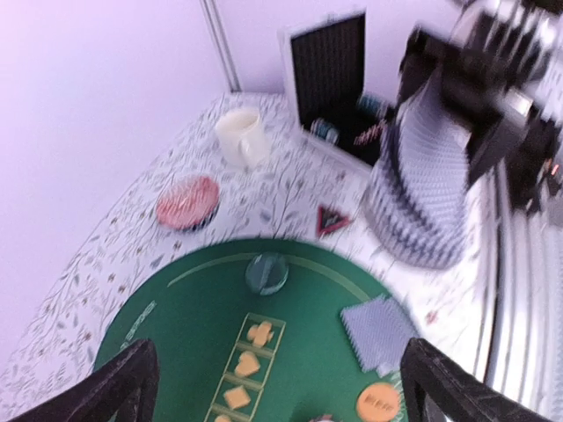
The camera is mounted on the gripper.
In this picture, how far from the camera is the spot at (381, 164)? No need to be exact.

120 millimetres

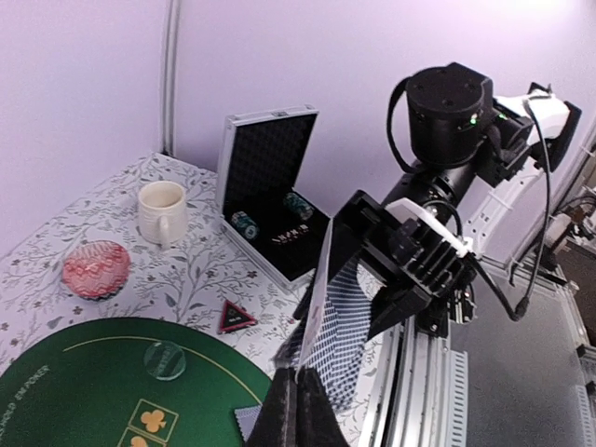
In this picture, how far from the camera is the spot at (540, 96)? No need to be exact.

329 millimetres

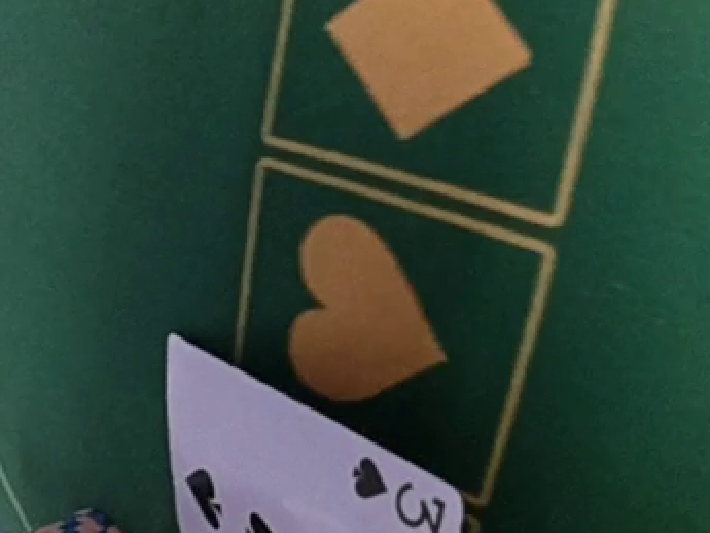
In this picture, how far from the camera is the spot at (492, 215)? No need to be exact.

96 millimetres

